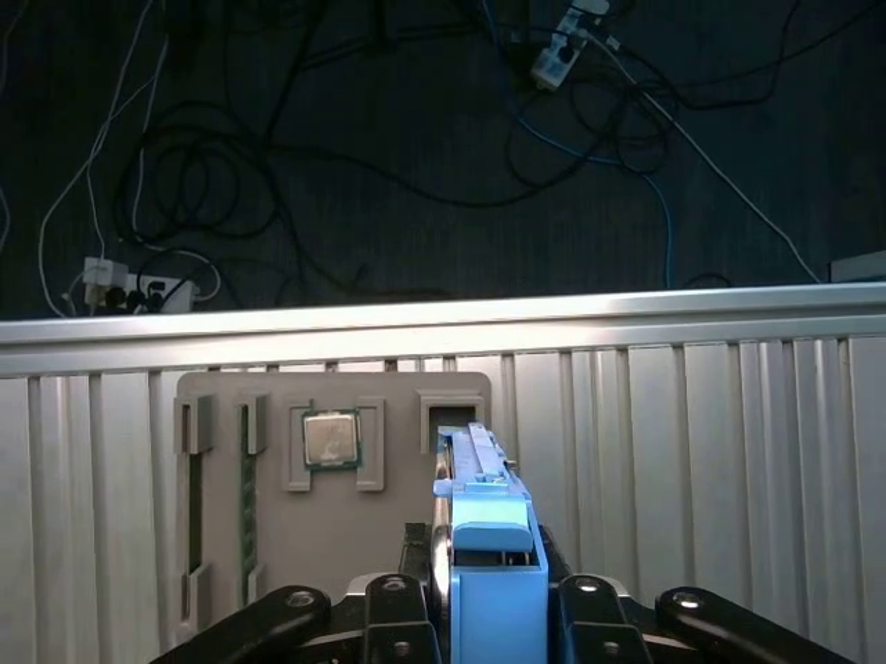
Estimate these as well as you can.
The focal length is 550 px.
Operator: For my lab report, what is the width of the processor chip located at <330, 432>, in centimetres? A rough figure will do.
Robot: Approximately 3 cm.
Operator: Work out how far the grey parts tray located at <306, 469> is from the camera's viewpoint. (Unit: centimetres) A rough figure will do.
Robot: About 35 cm from the camera.
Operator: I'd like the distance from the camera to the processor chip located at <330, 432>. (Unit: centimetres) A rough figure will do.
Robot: About 35 cm.
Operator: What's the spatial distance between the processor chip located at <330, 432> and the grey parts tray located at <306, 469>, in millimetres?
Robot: That's roughly 30 mm.
